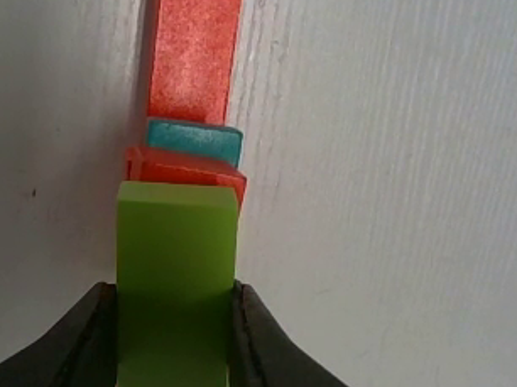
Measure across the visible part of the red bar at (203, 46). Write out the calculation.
Real size ~ 2.5 cm
Edges: (153, 40), (233, 50)
Size in the image = sqrt((233 - 153)**2 + (50 - 40)**2) = 81 px
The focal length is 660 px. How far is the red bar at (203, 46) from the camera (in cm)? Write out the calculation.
Distance = focal length * real size / size in the image = 660 * 2.5 / 81 = 20.4 cm
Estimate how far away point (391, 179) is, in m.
0.25
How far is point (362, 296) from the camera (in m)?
0.26
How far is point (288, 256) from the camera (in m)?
0.25
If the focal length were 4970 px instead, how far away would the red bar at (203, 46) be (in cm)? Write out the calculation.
Distance = focal length * real size / size in the image = 4970 * 2.5 / 81 = 153.4 cm
